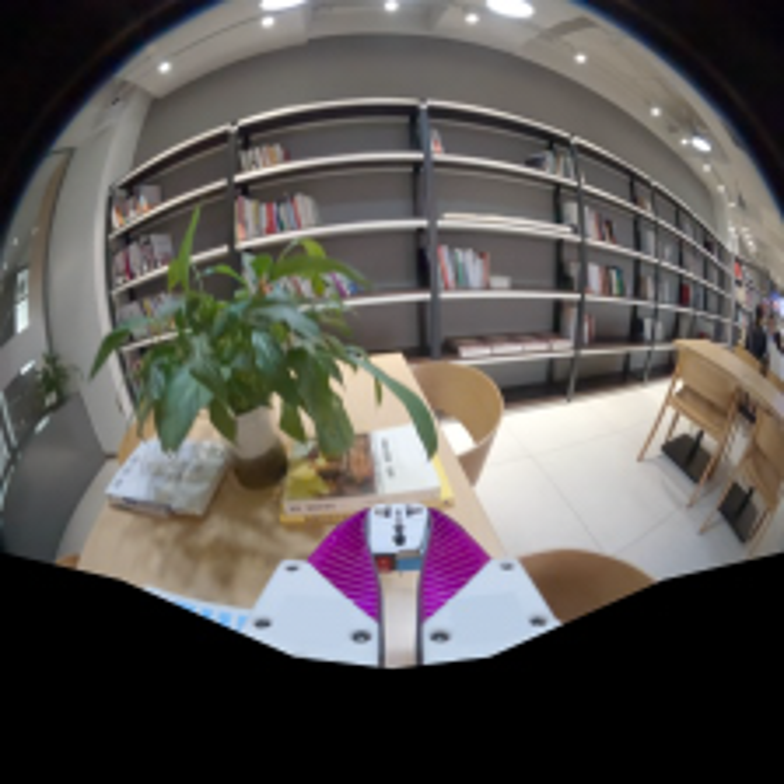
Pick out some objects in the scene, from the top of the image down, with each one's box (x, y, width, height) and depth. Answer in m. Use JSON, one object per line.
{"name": "book", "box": [448, 336, 42, 21], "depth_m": 1.808}
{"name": "book", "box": [486, 336, 36, 18], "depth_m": 1.870}
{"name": "wooden table", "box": [80, 354, 424, 311], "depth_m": 0.311}
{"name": "wooden chair", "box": [413, 360, 91, 123], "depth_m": 0.876}
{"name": "book", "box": [280, 424, 175, 98], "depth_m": 0.413}
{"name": "book", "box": [105, 438, 126, 80], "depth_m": 0.376}
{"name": "wooden chair", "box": [518, 550, 136, 73], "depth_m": 0.291}

